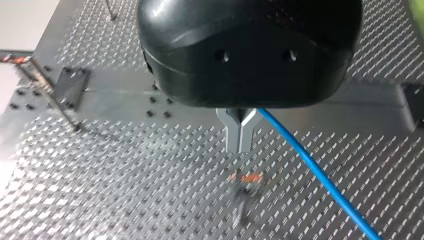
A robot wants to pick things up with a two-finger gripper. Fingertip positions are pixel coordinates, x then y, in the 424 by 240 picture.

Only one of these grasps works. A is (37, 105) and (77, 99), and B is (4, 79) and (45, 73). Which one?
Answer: B

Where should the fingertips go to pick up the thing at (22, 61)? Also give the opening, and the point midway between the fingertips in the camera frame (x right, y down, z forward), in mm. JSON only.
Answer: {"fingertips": [[21, 84], [41, 68]], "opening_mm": 35, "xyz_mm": [-254, -70, 424]}

